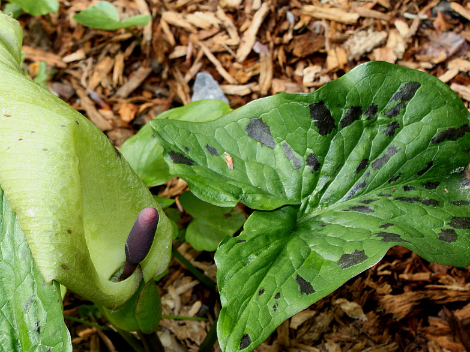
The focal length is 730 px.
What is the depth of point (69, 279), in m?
0.288
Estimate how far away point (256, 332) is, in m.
0.318
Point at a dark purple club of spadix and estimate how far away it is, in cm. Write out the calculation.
Pixel: (140, 239)
Opposite edges: (125, 277), (152, 207)
Span in the image = sqrt((152 - 125)**2 + (277 - 207)**2) = 75 px
Actual span ~ 3.2 cm
Distance = focal length * actual span / span in the image = 730 * 3.2 / 75 = 31.1 cm
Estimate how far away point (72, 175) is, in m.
0.283
